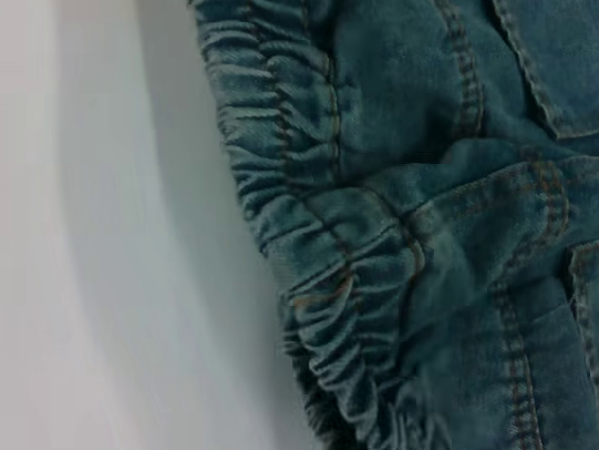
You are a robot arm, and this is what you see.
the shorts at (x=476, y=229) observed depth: 21cm
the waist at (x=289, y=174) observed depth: 19cm
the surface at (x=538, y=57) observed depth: 25cm
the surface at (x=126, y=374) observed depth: 18cm
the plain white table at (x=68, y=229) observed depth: 18cm
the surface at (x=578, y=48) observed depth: 26cm
